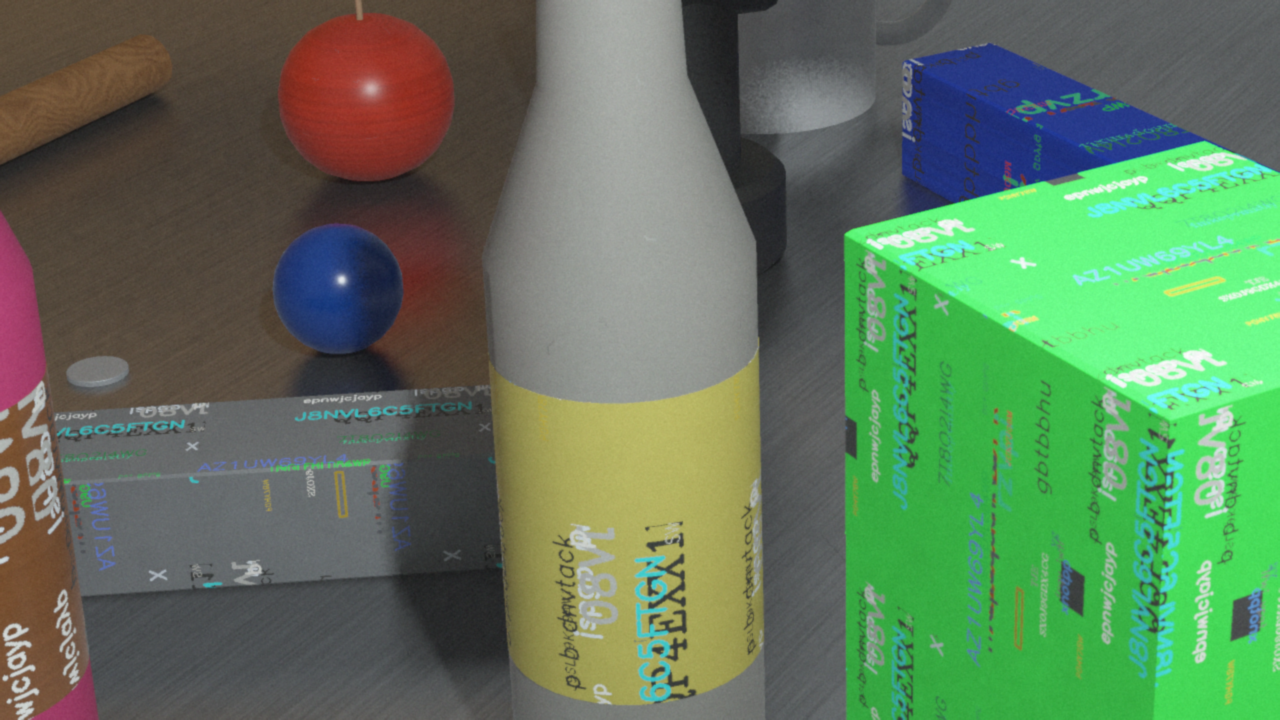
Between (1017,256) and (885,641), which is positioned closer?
(1017,256)

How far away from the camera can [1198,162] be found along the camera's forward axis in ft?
1.321

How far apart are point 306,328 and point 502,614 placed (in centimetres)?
17.5

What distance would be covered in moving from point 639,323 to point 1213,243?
18.4 cm

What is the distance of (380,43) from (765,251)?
0.587 feet

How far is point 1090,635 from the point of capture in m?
0.350

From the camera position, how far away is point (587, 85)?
20.86 inches

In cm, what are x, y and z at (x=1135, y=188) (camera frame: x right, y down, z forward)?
(7.6, -2.6, 39.4)

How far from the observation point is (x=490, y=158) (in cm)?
101.5

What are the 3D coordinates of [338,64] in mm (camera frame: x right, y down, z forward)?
(-113, -110, 961)

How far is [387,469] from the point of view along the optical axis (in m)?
0.699

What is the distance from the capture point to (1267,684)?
0.350 meters

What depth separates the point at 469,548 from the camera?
2.334 ft

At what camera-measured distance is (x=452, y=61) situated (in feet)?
3.702

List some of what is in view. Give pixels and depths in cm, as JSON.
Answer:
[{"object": "ball", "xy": [338, 288], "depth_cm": 82.5}]

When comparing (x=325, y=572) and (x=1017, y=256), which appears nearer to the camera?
(x=1017, y=256)

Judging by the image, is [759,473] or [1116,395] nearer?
[1116,395]

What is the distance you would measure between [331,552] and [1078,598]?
15.23 inches
